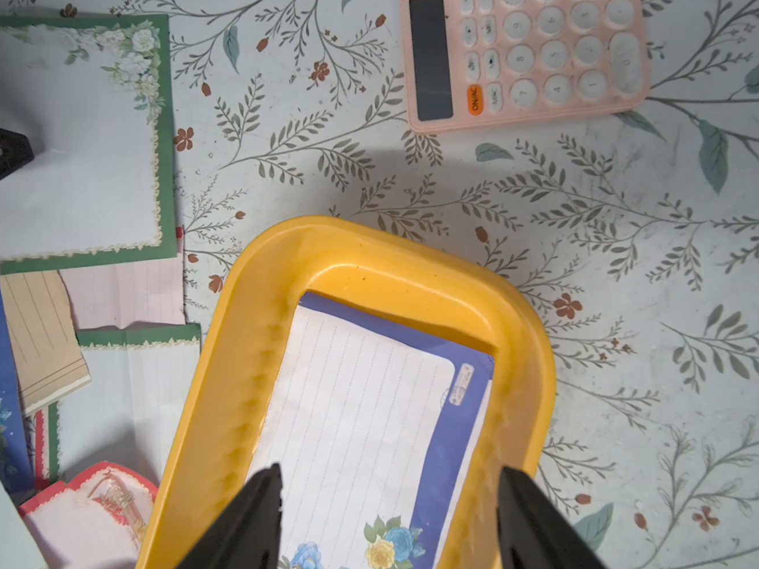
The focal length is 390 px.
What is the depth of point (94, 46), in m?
0.291
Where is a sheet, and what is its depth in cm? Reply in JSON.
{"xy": [83, 210], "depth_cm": 28.4}
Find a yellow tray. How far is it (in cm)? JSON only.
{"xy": [396, 279], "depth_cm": 24.0}
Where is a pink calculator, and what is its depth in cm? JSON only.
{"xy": [526, 45], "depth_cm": 22.9}
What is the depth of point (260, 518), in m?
0.076
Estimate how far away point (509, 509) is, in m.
0.095
